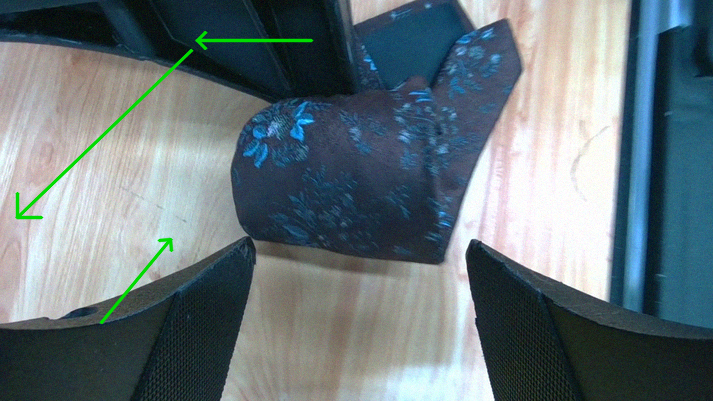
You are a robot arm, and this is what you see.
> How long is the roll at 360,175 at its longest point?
I'd guess 10.2 centimeters.
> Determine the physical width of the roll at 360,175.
6.0 centimeters, roughly.
